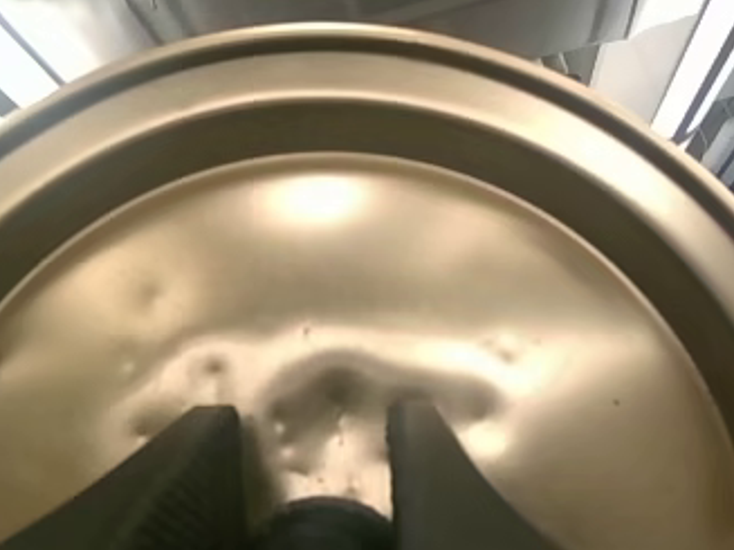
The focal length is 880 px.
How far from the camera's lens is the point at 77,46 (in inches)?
79.05

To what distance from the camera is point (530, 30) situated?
235.0cm

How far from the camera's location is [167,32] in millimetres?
2022

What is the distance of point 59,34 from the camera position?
2.01 m

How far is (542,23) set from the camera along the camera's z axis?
233.9cm

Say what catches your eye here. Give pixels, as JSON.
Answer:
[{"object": "lid", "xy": [331, 250]}]

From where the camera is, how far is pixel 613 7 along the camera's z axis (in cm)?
235.4
